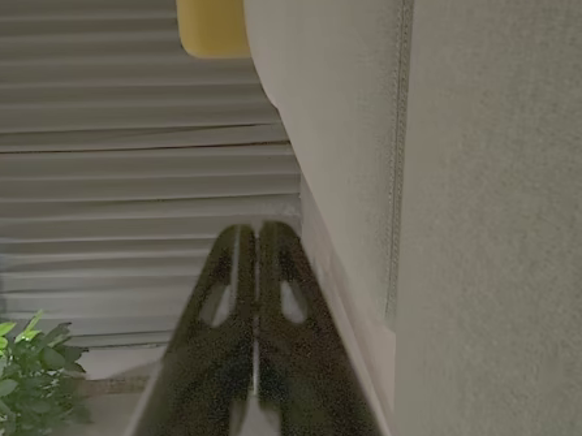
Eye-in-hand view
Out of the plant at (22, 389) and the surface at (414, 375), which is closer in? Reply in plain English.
It looks like the surface at (414, 375) is nearer.
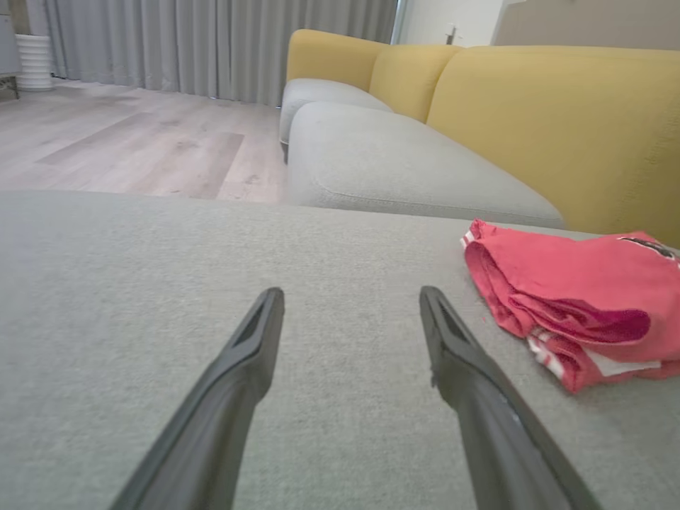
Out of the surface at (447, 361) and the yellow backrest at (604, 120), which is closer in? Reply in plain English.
It looks like the surface at (447, 361) is nearer.
